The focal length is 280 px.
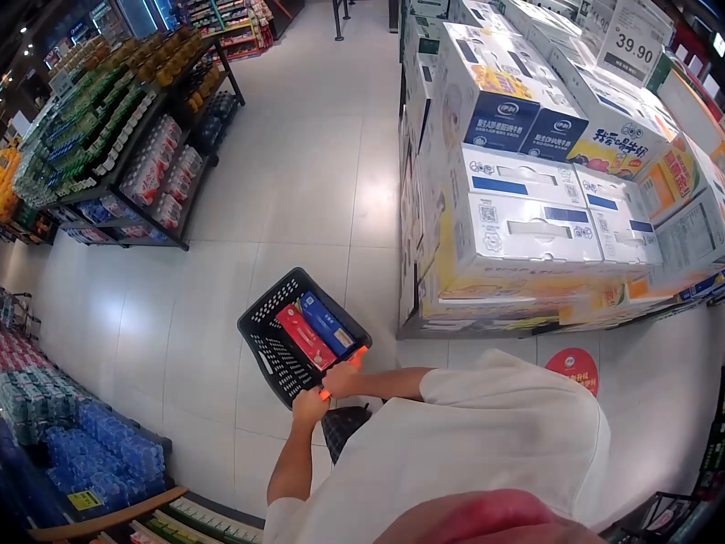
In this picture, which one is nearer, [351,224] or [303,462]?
[303,462]

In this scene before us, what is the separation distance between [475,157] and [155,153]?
179.5 cm

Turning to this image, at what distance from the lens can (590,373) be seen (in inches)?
51.84

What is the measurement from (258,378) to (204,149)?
1.736m

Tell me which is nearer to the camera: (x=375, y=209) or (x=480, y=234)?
(x=480, y=234)

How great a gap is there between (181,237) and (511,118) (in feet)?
6.727

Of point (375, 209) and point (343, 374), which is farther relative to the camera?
point (375, 209)

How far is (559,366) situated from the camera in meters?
1.419

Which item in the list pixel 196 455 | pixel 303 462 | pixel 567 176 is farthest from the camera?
pixel 196 455

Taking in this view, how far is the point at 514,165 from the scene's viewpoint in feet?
1.186

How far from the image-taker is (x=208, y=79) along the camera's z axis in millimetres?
1629

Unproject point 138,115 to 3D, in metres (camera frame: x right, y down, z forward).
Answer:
(-1.348, -0.916, 1.072)

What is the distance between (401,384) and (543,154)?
1.637ft

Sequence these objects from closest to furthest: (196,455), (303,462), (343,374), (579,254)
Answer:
(579,254)
(303,462)
(343,374)
(196,455)

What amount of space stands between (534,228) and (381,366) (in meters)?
1.180

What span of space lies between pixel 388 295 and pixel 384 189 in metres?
0.714

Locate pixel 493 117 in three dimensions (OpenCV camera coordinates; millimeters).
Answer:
(184, -212, 316)

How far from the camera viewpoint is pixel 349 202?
1.826 m

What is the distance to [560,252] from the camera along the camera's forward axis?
0.314 m

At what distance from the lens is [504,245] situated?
32.0 centimetres

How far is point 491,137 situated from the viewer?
0.355 metres

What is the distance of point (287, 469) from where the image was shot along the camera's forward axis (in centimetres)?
42.8

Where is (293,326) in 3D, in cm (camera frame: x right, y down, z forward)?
(-30.9, 24.8, 122.3)
